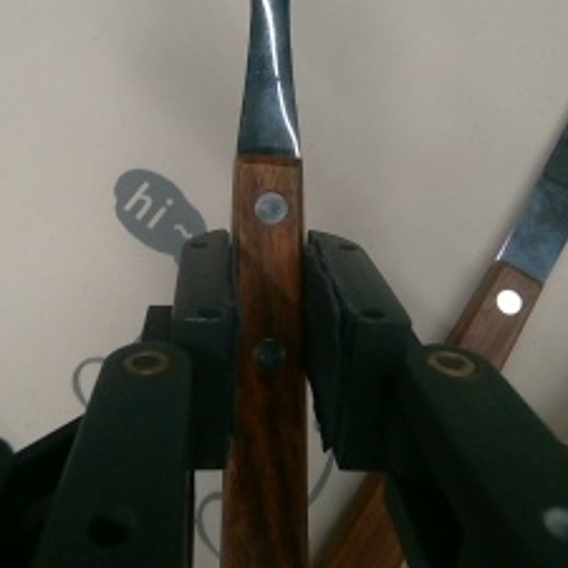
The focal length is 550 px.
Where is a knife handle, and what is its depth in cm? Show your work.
Location: (485, 331)
Edges: (471, 299), (524, 327)
Apparent size = sqrt((524 - 471)^2 + (327 - 299)^2) = 60 px
True size ≈ 1.4 cm
Distance from the camera = focal length * true size / apparent size = 550 * 1.4 / 60 = 12.8 cm
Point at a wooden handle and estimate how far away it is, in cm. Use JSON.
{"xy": [263, 521], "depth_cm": 8.7}
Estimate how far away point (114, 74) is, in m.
0.17
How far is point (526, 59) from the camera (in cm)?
15.8
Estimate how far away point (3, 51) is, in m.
0.17
